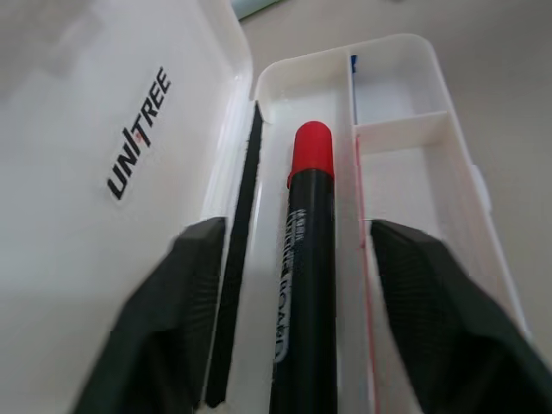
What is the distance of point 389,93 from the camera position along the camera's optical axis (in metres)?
0.165

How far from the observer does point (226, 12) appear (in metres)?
0.151

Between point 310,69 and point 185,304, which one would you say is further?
point 310,69

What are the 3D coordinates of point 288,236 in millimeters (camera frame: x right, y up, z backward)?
(5, -9, -118)

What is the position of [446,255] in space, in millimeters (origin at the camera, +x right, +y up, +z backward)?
(37, -10, -73)

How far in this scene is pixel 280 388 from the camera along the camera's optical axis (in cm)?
9.2

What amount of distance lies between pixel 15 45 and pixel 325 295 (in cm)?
9.8

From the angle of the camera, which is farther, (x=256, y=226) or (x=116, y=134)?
(x=256, y=226)

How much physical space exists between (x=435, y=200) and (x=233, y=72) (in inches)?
4.23

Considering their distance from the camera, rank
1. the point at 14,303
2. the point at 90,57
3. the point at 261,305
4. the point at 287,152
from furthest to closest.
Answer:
the point at 287,152 > the point at 261,305 > the point at 90,57 > the point at 14,303

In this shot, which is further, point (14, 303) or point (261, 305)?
point (261, 305)

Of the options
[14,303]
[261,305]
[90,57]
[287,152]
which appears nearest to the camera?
[14,303]

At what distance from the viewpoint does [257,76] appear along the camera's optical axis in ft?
0.690

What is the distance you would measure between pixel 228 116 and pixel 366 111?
6.6 cm

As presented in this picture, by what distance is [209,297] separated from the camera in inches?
3.55

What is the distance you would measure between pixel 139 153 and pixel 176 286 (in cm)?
4.6

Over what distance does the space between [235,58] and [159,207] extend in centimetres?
9.5

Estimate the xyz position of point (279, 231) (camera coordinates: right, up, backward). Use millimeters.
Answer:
(2, -9, -136)

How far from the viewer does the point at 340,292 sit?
0.114 metres

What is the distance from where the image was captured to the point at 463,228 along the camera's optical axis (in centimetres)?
11.5

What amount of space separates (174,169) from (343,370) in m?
0.081

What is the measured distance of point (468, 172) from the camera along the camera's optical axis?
12.2 cm

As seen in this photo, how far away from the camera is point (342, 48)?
16.9cm
